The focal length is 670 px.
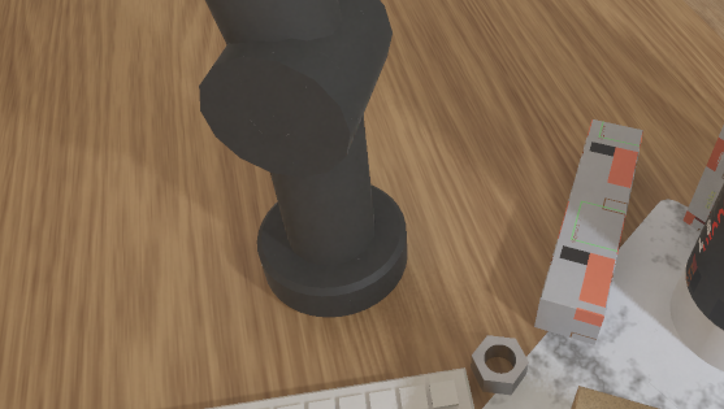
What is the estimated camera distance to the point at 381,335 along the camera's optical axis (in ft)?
1.549

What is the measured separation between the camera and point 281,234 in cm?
49.4

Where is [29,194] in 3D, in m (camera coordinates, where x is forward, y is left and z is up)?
(0.591, 0.278, 0.009)

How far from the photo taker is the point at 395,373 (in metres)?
0.453

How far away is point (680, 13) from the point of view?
2.273 feet

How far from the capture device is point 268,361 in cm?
46.7

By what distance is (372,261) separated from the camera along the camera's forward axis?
0.471m

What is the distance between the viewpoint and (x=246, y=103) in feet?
1.152

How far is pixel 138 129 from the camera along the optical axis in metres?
0.635

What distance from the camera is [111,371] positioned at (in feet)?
1.552
